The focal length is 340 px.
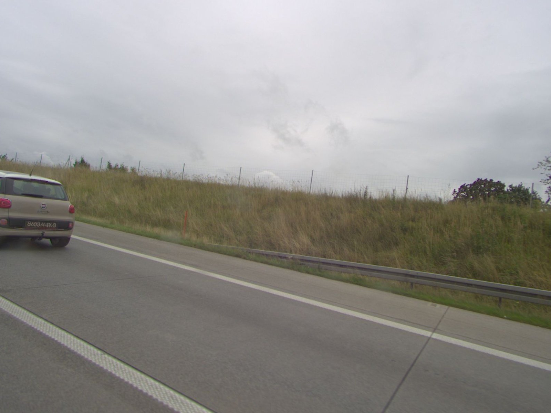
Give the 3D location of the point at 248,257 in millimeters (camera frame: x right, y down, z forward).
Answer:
(-861, 1578, 10803)

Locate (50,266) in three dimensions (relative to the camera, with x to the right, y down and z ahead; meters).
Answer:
(-4.20, 1.08, 6.47)

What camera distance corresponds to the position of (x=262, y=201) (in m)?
19.3

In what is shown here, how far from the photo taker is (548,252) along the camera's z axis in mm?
11483

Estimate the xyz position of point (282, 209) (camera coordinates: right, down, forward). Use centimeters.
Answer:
(37, 17, 1799)

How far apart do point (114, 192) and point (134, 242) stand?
1540 cm

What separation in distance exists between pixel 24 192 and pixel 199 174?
17689 mm

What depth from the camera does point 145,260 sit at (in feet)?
27.8

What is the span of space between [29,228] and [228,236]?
10.3 m

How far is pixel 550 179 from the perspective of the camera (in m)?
32.9

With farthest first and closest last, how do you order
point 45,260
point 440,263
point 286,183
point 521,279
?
point 286,183 > point 440,263 > point 521,279 > point 45,260

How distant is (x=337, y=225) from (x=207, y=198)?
917 centimetres

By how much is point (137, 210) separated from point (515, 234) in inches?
772

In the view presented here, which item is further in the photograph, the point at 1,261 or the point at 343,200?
the point at 343,200

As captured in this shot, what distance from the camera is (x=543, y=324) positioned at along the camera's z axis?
6753 mm

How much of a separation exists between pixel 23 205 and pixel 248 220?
37.8 feet

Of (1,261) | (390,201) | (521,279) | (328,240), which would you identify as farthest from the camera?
(390,201)

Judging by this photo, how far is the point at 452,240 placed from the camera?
507 inches

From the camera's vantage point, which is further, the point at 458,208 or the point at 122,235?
the point at 458,208

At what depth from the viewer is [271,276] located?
8.41 metres

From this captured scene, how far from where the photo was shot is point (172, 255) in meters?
9.63

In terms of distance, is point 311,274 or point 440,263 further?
point 440,263

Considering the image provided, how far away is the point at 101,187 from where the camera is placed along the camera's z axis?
2676 centimetres
